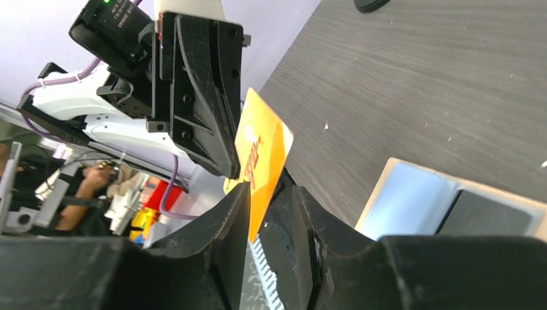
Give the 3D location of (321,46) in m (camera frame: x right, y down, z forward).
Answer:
(0.098, -0.220, 0.584)

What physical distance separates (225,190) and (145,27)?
179 mm

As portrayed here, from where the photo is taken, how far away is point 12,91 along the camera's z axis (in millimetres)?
620

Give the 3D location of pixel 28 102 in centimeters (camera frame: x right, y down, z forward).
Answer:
(-36.7, -7.8, 42.8)

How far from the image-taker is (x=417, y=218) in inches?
10.94

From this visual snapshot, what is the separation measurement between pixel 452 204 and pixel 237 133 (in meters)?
0.207

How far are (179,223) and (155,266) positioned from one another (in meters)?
0.799

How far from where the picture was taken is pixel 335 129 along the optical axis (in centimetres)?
44.3

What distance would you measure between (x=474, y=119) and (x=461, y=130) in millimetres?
16

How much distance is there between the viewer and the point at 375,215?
0.316m

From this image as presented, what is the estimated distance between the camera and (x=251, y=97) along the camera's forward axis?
6.86 inches

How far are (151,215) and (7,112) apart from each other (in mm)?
497

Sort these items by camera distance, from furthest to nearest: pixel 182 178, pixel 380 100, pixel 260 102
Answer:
1. pixel 182 178
2. pixel 380 100
3. pixel 260 102

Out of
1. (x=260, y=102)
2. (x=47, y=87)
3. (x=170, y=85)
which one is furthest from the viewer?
(x=47, y=87)

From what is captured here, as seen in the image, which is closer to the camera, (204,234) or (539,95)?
(204,234)

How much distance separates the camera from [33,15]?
22.60 inches

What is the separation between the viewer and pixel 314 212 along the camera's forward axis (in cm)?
10.0

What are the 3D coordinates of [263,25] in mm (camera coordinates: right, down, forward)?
(-26, -322, 716)

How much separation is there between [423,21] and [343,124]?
17.5cm

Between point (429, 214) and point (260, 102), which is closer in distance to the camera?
point (260, 102)

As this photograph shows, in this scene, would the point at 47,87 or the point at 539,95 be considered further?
the point at 47,87

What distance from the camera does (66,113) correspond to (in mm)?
433

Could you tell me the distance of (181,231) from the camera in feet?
0.280
